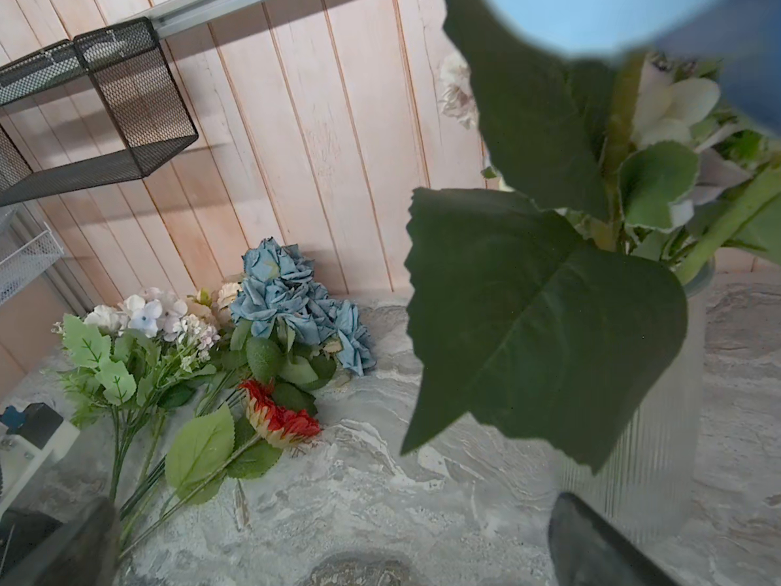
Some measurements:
Question: If a visual-servo error is the vase's pixel position minus the red bloom's, does the x part of that error point right or left?
Options: right | left
Answer: right

Question: A tool is carried from the broad leaf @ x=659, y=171 straight over to the red bloom. Does it head left or right in the picture?
Options: right | left
Answer: left

Question: If a point cloud filter discards everything nearer than a cutoff distance, which of the broad leaf or the vase could survive while the other is cut?
Options: the vase | the broad leaf
Answer: the vase

Question: If the gripper slid straight sideways into the broad leaf, which side of the broad leaf, as the camera sees it, would not take the hit, left or right?
Options: right | left
Answer: right

Question: Stretching a string straight from the camera to each, which of the broad leaf or the vase needs more string?
Options: the vase | the broad leaf
Answer: the vase

Question: If someone blew on the vase from the side facing the middle of the photo, which way would it drift in the image, right or left?
Options: left | right
Answer: right

